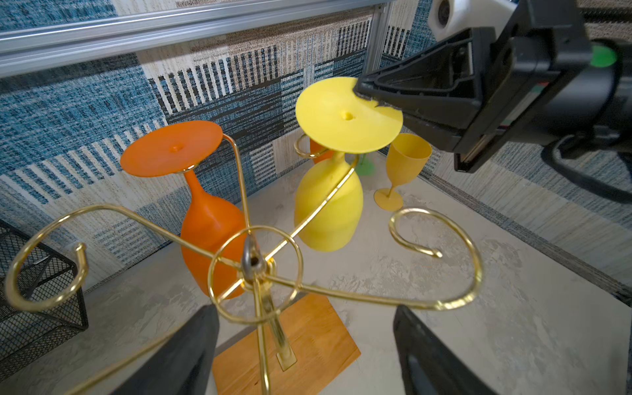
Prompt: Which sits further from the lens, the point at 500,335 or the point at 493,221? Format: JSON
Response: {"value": "point at 493,221"}

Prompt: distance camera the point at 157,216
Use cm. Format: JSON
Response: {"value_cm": 47.6}

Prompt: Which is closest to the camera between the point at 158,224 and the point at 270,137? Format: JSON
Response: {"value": "point at 158,224"}

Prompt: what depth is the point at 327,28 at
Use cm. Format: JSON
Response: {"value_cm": 50.8}

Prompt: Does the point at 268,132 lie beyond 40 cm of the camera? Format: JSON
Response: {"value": true}

